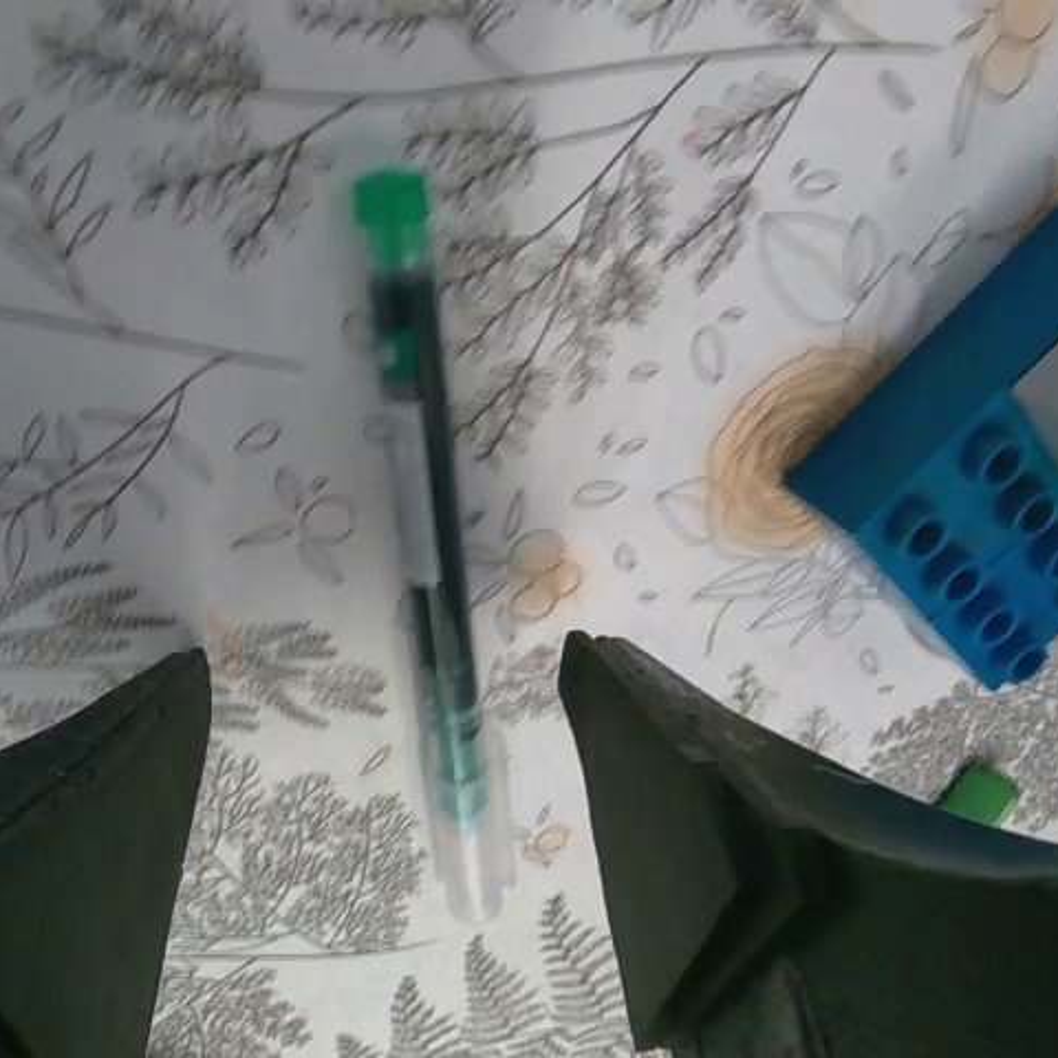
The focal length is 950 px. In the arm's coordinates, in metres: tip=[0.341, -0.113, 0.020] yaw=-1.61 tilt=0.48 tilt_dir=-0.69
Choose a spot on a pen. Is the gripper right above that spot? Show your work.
Pen: at (391, 192)
Going straight down, the gripper lands at: (375, 626)
Offset right in the picture ≈ 0.002 m
Offset up in the picture ≈ 0.069 m
Picture right, in the arm's axes = (cos(yaw), sin(yaw)) = (cos(-1.61), sin(-1.61)) = (-0.039, -0.999)
Picture up, in the arm's axes = (-sin(yaw), cos(yaw)) = (0.999, -0.039)
Move = offset right × picture right + offset up × picture up = 0.002 × (-0.039, -0.999) + 0.069 × (0.999, -0.039) = (0.069, -0.005) m
Goal = tip + move = (0.341, -0.113) + (0.069, -0.005) = (0.410, -0.118) m
Distance to move = √(0.069² + (-0.005)²) = 0.069 m
Lined up (within 0.02 m)? 0.069 ≥ 0.02, so no
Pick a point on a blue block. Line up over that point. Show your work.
Blue block: at (929, 474)
Going straight down, the gripper lands at: (375, 626)
Offset right in the picture ≈ 0.085 m
Offset up in the picture ≈ 0.026 m
Picture right, in the arm's axes = (cos(yaw), sin(yaw)) = (cos(-1.61), sin(-1.61)) = (-0.039, -0.999)
Picture up, in the arm's axes = (-sin(yaw), cos(yaw)) = (0.999, -0.039)
Move = offset right × picture right + offset up × picture up = 0.085 × (-0.039, -0.999) + 0.026 × (0.999, -0.039) = (0.023, -0.086) m
Goal = tip + move = (0.341, -0.113) + (0.023, -0.086) = (0.364, -0.199) m
Distance to move = √(0.023² + (-0.086)²) = 0.089 m
Lined up before moving (within 0.02 m)? 0.089 ≥ 0.02, so no
